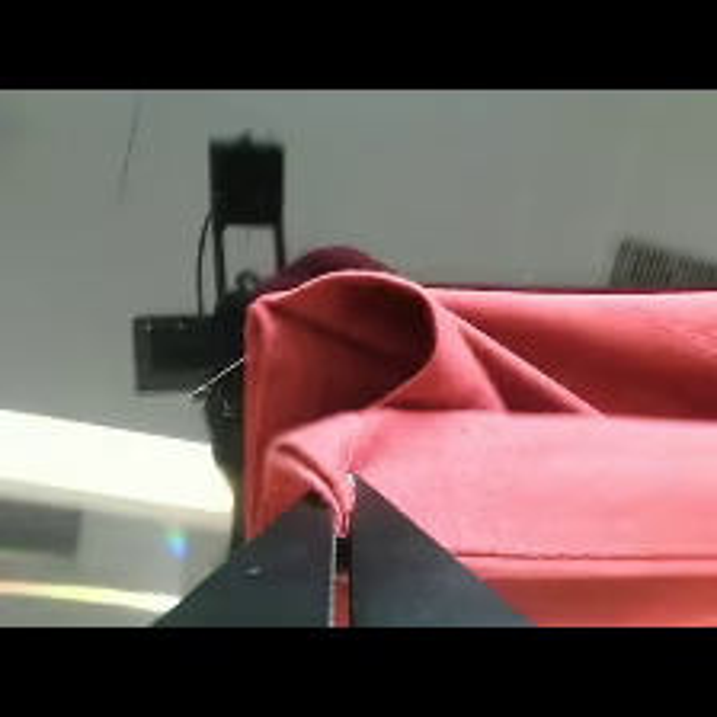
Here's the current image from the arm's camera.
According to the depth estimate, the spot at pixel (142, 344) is 8.9 inches from the camera.
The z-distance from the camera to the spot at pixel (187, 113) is 8.6 inches.
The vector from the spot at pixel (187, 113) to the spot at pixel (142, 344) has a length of 2.6 inches.
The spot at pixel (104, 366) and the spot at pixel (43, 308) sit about 1.0 inches from each other.
